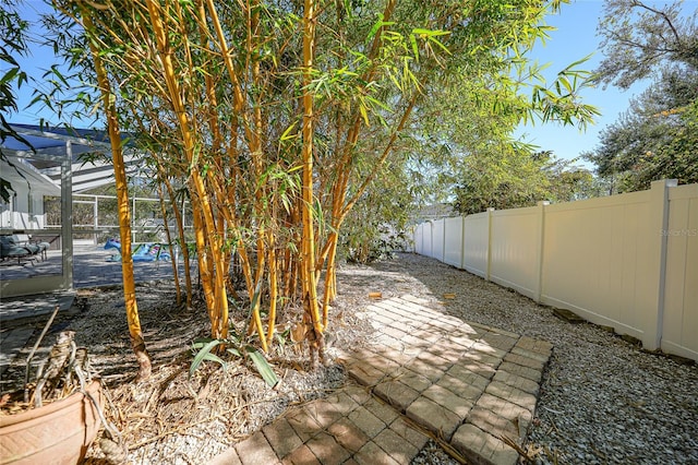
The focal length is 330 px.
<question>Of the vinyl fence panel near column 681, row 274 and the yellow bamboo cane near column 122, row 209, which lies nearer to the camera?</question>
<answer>yellow bamboo cane</answer>
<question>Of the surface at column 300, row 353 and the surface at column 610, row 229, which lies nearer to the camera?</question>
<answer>surface at column 300, row 353</answer>
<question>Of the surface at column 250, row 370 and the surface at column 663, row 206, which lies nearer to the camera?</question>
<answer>surface at column 250, row 370</answer>
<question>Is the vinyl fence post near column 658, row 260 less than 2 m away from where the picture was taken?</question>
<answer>no</answer>
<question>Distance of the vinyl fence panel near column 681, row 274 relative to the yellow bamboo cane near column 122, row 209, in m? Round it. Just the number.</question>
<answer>5.3</answer>
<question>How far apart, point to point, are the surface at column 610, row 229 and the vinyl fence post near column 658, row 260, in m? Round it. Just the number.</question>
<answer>0.8</answer>
